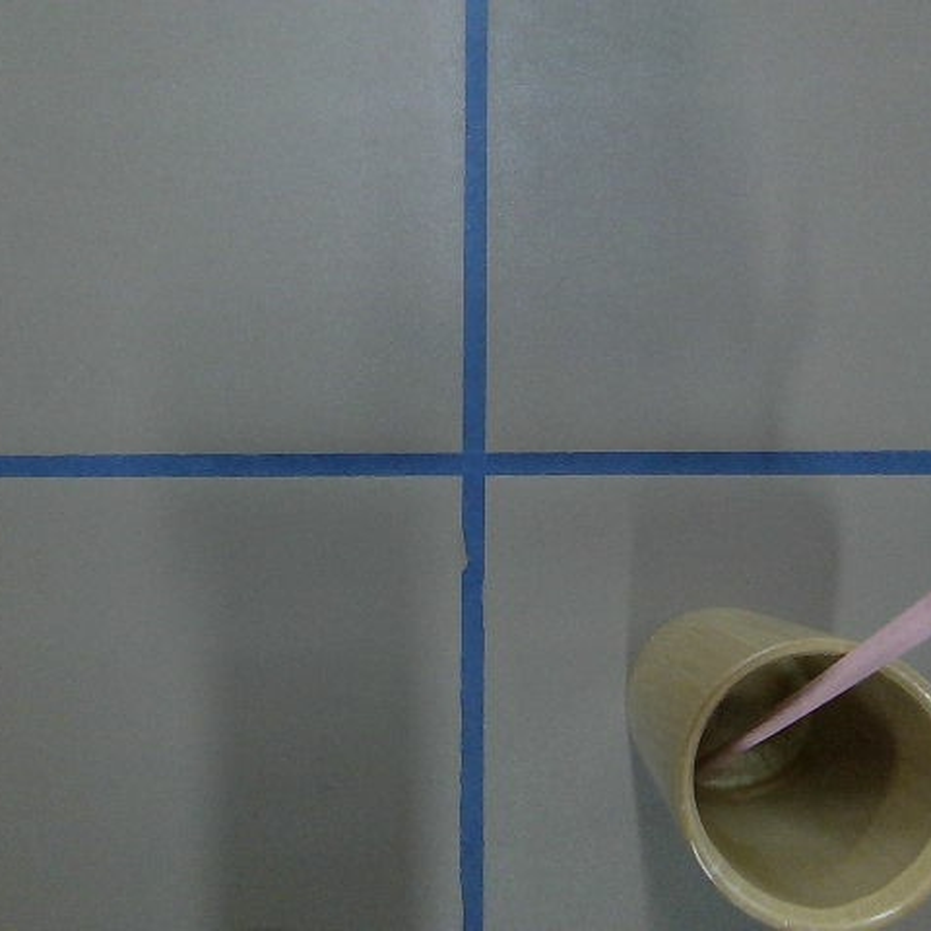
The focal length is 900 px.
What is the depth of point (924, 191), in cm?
38.9
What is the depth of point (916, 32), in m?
0.39
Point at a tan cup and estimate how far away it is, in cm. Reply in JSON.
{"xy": [813, 815], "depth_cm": 31.9}
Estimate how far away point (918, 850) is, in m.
0.26
